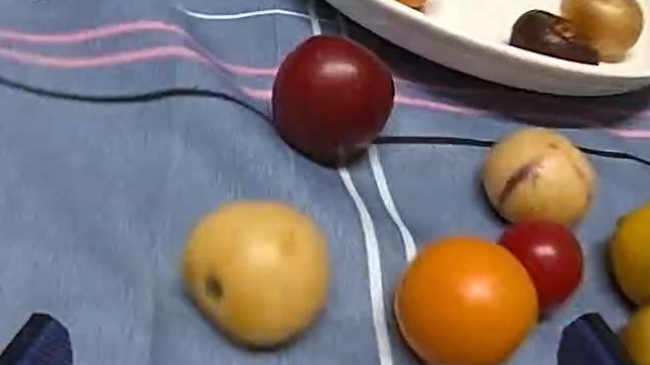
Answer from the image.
Operator: After rotating the image 180 degrees, is the dark fruit at (332, 88) on the right or left of the tan fruit at (533, 173)?
Robot: right
Operator: If a hook dragged the tan fruit at (533, 173) horizontally until it lined up with the picture's centre, would it move left or right?
Robot: left
Operator: If objects were handed over in order from the top of the image to the bottom, which of the dark fruit at (332, 88) or the tan fruit at (533, 173) would be handed over last?
Robot: the tan fruit
